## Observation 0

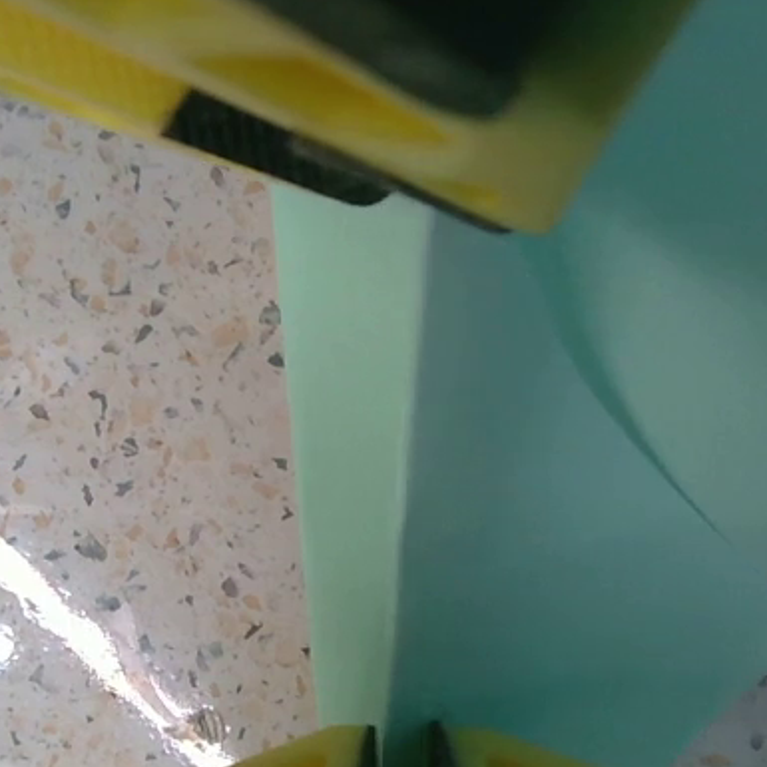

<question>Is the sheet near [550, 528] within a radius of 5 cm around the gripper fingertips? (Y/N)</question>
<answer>Y</answer>
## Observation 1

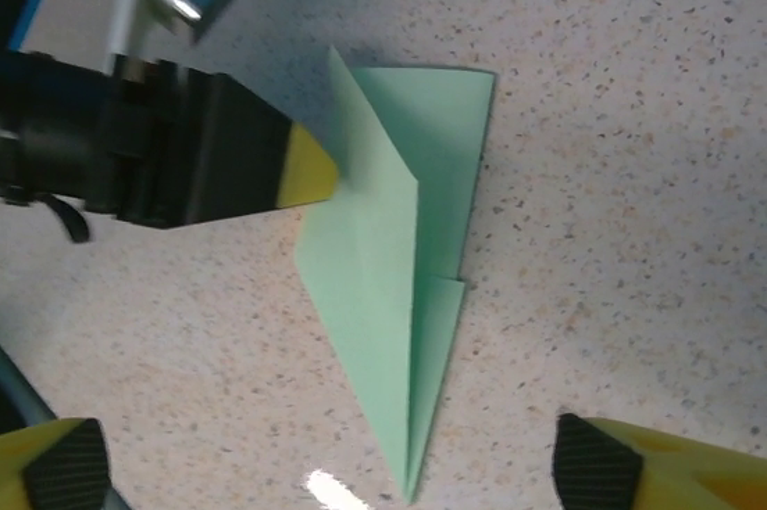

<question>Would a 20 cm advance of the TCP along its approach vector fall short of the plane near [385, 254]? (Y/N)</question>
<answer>N</answer>
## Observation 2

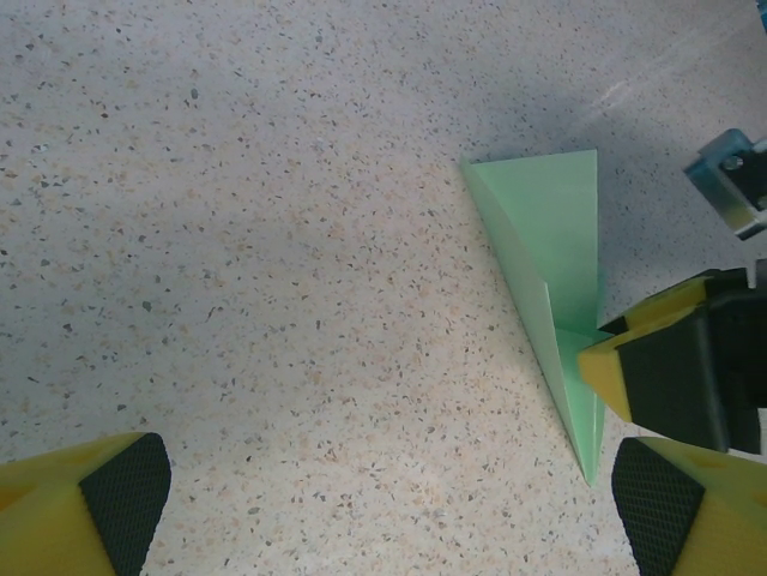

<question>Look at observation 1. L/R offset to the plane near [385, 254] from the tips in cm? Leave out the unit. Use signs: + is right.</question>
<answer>2.6</answer>
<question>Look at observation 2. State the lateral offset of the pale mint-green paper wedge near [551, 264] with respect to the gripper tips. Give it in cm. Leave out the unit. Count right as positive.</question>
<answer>10.5</answer>
